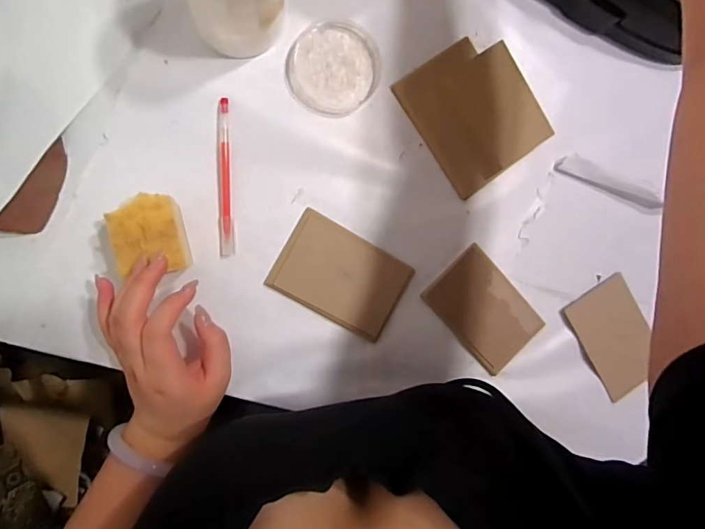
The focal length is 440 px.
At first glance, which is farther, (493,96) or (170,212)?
(493,96)

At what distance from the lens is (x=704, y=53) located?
0.23 meters

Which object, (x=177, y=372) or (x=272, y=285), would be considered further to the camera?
(x=272, y=285)

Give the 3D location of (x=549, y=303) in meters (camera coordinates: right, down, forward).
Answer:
(0.210, 0.042, 0.484)

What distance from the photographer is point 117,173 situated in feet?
1.27

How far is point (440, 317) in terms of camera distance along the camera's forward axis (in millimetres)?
462

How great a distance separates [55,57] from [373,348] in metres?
0.39

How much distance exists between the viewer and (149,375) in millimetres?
337

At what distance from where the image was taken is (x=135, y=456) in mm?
376

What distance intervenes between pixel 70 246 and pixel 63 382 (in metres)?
0.44

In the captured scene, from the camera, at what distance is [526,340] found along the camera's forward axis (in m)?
0.47

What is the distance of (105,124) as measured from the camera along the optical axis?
38.5 cm

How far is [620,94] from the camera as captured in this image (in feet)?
1.54

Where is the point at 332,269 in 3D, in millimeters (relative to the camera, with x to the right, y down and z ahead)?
(-20, 5, 427)

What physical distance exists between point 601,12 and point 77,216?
0.54 m

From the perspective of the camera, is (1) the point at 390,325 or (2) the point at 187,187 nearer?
(2) the point at 187,187

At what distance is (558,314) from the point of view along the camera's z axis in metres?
0.49

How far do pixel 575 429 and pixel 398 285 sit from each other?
239 millimetres

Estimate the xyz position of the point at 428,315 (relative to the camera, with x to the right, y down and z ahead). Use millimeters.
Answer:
(78, 53, 462)

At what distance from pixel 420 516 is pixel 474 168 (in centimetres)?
31.7

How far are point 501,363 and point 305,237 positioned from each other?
0.24 metres
